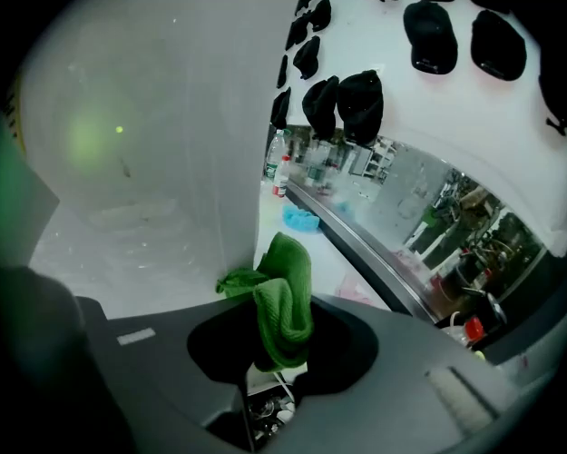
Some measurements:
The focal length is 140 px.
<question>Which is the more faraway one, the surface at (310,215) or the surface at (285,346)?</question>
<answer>The surface at (310,215) is the more distant one.</answer>
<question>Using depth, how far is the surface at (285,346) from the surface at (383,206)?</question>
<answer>Straight line: 55.5 cm.</answer>
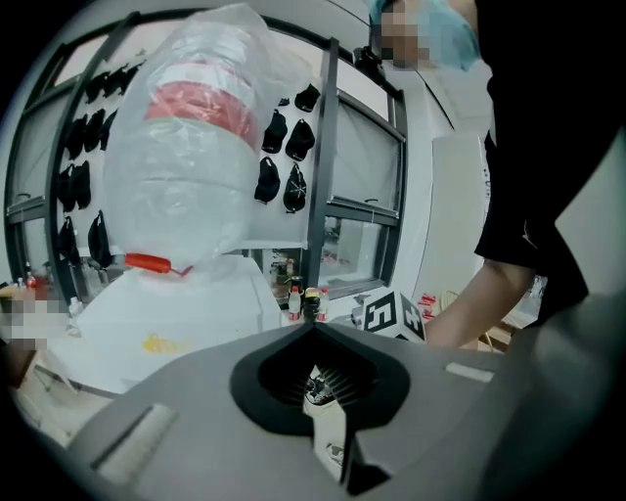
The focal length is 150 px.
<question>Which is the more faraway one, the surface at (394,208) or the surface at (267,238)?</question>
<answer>The surface at (394,208) is the more distant one.</answer>
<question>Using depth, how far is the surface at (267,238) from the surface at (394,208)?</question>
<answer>Straight line: 114.2 cm.</answer>
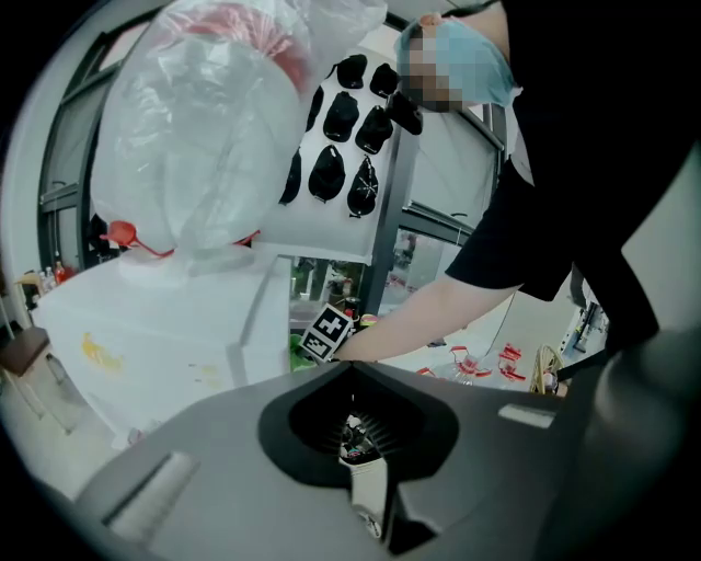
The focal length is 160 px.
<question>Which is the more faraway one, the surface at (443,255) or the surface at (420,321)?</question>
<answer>The surface at (443,255) is the more distant one.</answer>
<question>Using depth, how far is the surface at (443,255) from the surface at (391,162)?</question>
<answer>Straight line: 66.8 cm.</answer>
